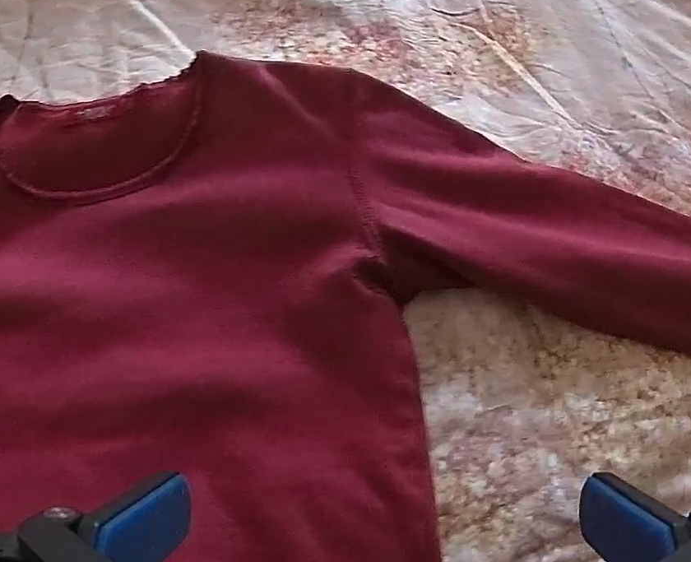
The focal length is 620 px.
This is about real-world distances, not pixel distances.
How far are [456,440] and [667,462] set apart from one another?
13.8cm

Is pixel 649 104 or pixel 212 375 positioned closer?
pixel 212 375

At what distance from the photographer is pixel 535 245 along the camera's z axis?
0.38 meters

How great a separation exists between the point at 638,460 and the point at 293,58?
1.226 ft

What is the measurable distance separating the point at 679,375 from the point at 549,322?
0.318 feet

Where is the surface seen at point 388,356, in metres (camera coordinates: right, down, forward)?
(0.025, 0.044, 0.351)

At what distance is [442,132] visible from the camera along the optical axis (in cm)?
41.7

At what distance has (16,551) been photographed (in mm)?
84

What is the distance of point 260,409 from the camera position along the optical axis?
1.115 feet

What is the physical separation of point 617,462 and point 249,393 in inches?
8.72

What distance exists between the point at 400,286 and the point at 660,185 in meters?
0.23

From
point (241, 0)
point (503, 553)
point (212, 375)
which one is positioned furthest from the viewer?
point (241, 0)

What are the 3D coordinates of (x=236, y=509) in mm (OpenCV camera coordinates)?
(-60, 123, 313)

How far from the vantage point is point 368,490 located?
316 mm

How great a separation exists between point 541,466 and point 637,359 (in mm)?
99

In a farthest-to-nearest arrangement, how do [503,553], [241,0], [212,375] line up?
1. [241,0]
2. [212,375]
3. [503,553]

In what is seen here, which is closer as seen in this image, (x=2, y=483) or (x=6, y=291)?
(x=2, y=483)

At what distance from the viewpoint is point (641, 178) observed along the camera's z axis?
1.418 ft

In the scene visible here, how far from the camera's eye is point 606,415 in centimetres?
34.4

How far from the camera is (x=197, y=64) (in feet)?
1.39

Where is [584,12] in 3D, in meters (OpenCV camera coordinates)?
(0.225, -0.264, 0.521)

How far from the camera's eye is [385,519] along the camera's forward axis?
308 millimetres

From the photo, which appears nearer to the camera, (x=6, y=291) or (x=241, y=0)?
(x=6, y=291)
